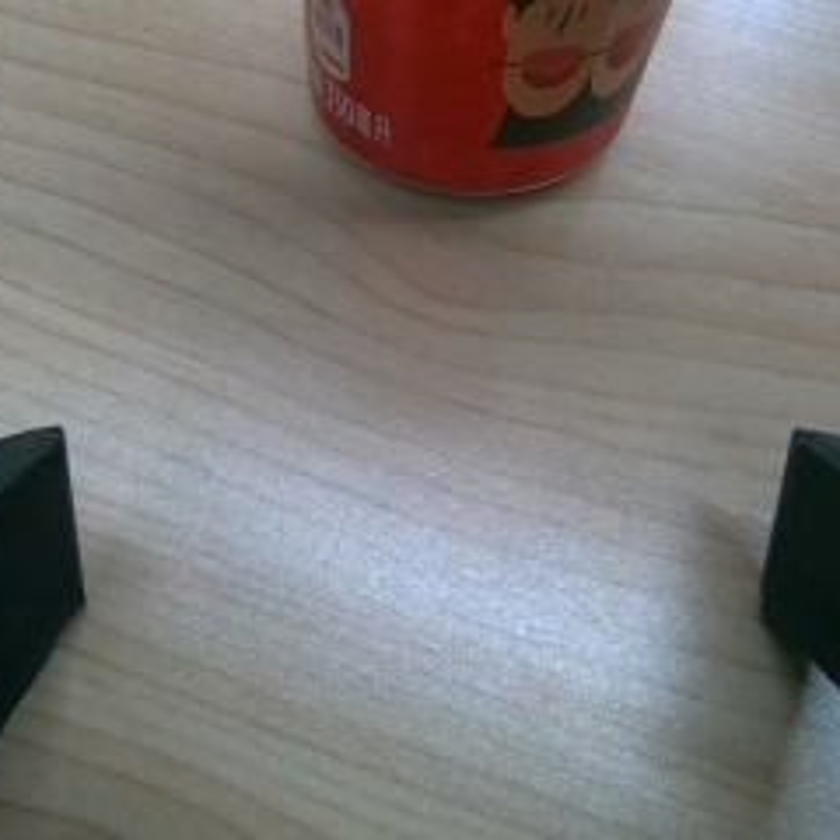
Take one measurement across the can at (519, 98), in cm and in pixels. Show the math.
Physical size ≈ 4.9 cm
Opposite edges: (316, 98), (631, 98)
Size in pixels = 631 − 316 = 315 px
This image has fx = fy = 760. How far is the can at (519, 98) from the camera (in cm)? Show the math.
Distance = focal length × physical size / size in pixels = 760 × 4.9 / 315 = 11.8 cm
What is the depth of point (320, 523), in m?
0.104
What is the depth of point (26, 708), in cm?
9.3
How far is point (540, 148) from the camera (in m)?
0.117
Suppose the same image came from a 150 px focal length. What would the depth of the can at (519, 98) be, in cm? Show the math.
Distance = focal length × physical size / size in pixels = 150 × 4.9 / 315 = 2.3 cm
